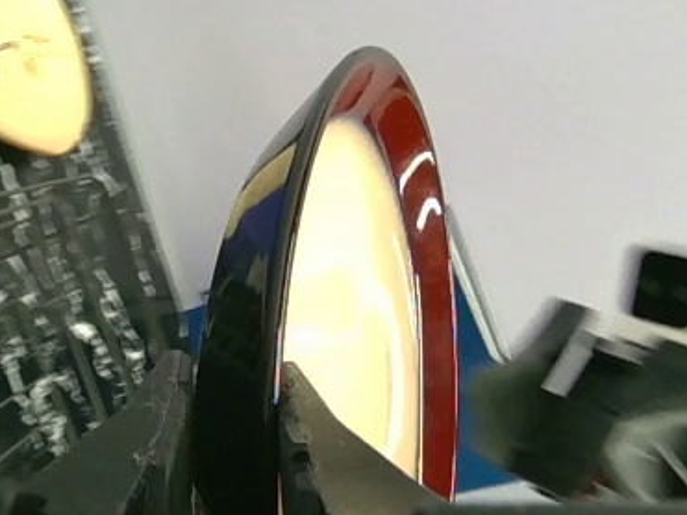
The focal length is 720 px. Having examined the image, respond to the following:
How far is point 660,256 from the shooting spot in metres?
0.420

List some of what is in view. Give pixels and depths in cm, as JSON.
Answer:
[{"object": "bowl", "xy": [365, 286], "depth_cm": 23.3}]

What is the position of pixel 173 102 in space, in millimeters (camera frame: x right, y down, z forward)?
(-198, -180, 824)

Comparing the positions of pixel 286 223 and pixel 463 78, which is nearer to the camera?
pixel 286 223

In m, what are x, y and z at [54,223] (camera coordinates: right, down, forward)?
(-0.250, -0.030, 0.599)

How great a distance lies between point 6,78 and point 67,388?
10.26 inches

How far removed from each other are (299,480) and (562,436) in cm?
32.4

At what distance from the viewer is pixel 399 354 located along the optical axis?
0.852 ft

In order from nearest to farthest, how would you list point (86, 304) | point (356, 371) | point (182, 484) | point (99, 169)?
1. point (182, 484)
2. point (356, 371)
3. point (86, 304)
4. point (99, 169)

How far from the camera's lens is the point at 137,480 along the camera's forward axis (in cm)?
7.7

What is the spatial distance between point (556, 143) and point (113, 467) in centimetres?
73.2

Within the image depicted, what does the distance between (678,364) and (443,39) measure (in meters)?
0.474

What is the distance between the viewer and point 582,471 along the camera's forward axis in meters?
0.368

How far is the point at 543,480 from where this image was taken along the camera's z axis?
14.68 inches

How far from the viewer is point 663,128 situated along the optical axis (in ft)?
2.422

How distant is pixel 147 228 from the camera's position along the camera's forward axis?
2.465 ft

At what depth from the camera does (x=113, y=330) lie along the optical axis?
0.646 m

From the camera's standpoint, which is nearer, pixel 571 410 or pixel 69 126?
pixel 571 410
